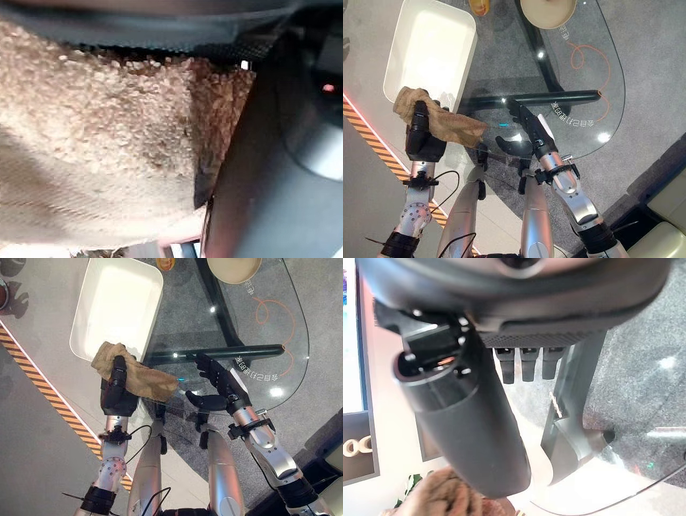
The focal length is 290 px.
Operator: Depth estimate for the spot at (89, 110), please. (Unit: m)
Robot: roughly 0.091 m
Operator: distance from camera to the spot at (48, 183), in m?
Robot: roughly 0.111 m
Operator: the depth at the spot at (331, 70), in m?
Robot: roughly 0.056 m
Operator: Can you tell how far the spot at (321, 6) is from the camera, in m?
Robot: roughly 0.054 m
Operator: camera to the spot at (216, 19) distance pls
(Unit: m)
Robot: roughly 0.059 m
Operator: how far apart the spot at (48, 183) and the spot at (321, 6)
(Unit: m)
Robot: roughly 0.104 m
